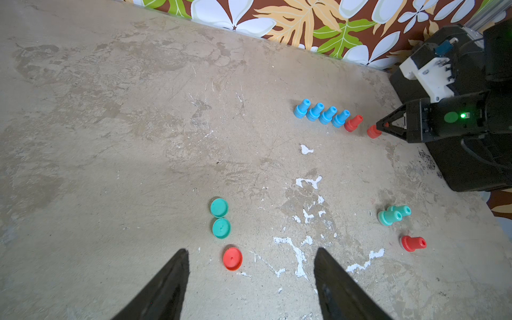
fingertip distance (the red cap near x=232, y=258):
17.2 centimetres
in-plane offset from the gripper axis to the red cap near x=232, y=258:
left by 2.8 centimetres, down by 13.8 centimetres
